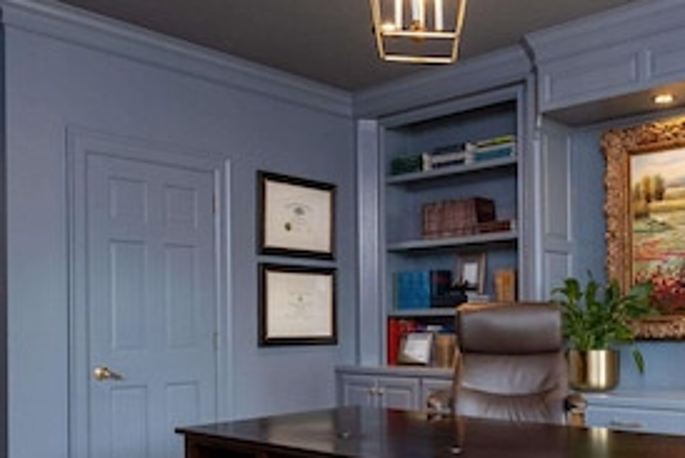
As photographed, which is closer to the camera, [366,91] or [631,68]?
[631,68]

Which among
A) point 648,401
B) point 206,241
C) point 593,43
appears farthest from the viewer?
point 206,241

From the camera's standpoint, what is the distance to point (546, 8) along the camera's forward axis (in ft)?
12.4

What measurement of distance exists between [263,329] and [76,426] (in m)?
1.19

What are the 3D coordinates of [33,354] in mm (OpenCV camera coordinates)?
(-1415, 610, 3937)

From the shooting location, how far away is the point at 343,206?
529cm

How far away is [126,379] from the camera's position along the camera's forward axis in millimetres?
4220

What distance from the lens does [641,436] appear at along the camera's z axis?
224cm

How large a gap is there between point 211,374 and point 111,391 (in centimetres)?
58

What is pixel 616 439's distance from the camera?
222cm

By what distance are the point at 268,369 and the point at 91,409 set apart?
1.07 metres

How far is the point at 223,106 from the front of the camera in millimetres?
4784

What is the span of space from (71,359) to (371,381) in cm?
171

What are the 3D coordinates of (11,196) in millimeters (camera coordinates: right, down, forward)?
(-1483, -121, 3978)

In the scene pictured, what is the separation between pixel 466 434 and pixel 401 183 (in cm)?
300

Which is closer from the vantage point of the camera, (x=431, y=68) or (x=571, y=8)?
(x=571, y=8)

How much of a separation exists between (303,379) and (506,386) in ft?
6.68

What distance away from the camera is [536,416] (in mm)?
3020

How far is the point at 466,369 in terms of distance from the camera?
10.8ft

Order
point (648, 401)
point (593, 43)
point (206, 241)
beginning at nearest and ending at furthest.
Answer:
point (648, 401), point (593, 43), point (206, 241)

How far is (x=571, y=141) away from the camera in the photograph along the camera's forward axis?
435cm

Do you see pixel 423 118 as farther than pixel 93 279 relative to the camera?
Yes

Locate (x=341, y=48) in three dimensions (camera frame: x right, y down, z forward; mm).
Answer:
(26, -971, 4506)
